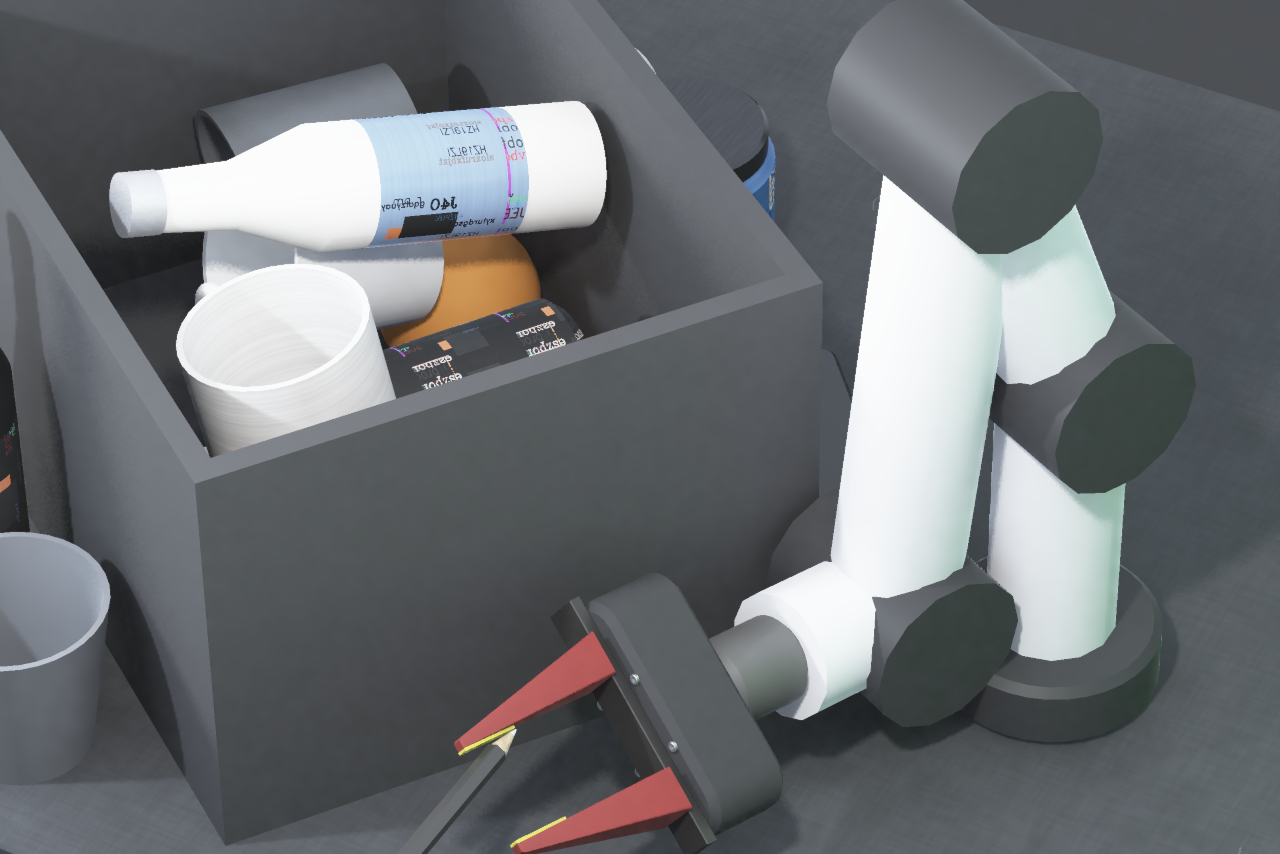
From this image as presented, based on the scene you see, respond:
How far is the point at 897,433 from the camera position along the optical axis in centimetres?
232.5

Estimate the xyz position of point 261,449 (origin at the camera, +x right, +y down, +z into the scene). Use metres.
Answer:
(-0.162, 0.010, 2.284)

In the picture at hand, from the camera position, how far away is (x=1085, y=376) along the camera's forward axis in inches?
91.22

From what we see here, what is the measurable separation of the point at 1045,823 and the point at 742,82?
0.565m

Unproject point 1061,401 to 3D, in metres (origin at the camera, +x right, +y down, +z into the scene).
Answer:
(0.183, -0.011, 2.321)

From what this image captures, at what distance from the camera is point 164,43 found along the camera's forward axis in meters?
2.625

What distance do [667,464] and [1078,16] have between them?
6.550 ft

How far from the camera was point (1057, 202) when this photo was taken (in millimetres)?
2230

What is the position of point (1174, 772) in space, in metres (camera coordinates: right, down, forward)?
(0.245, 0.158, 2.443)

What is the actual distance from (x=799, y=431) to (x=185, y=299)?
41.8cm

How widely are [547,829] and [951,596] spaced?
0.223 m

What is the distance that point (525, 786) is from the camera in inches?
96.05

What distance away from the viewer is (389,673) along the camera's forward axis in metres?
2.392

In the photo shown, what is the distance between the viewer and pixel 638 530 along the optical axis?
7.901 ft

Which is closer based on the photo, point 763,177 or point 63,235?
point 63,235

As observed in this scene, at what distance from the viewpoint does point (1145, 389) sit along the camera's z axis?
2342 mm

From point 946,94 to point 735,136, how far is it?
0.431m

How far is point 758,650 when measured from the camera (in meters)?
2.368

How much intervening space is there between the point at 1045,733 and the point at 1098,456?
16.3 centimetres
